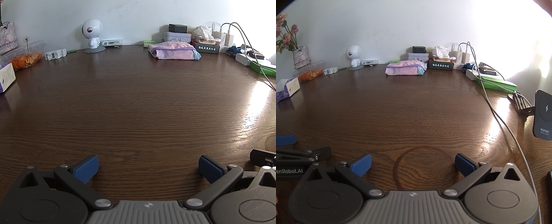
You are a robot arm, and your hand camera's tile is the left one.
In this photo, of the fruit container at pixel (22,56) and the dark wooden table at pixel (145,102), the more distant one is the fruit container.
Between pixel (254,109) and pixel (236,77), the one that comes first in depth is pixel (254,109).
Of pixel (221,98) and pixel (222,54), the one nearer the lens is pixel (221,98).
